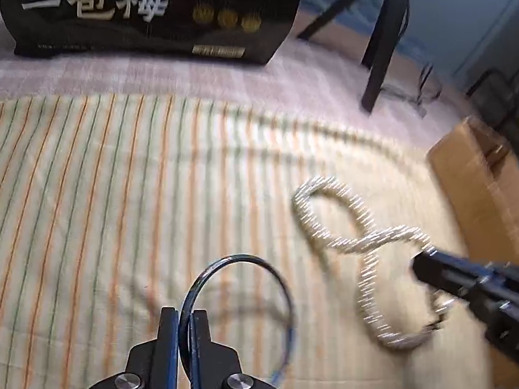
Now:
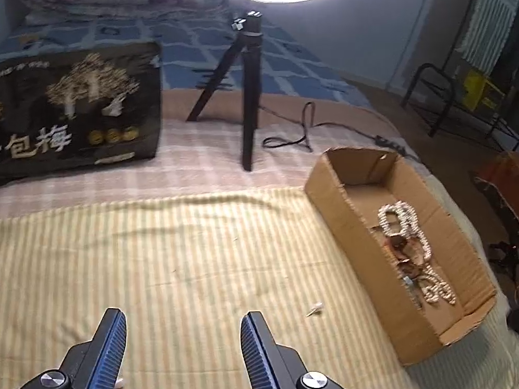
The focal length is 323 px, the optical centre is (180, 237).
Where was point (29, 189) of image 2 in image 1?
[89, 65]
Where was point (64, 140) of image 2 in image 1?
[157, 8]
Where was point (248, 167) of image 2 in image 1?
[369, 111]
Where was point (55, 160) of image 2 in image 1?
[135, 34]
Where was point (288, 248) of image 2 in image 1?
[423, 223]
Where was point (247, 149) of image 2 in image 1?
[372, 89]
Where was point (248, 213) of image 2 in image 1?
[381, 165]
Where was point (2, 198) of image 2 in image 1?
[47, 72]
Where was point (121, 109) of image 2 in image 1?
out of view
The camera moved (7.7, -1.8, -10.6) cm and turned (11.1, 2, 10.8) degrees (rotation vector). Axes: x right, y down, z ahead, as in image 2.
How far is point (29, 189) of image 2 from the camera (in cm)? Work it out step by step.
Same point in image 1: (89, 65)
Lens distortion: too large to triangulate
Depth by eye: about 34.3 cm
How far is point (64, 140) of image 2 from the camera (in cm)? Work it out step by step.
Same point in image 1: (157, 8)
Lens distortion: too large to triangulate
Depth by eye: about 33.6 cm
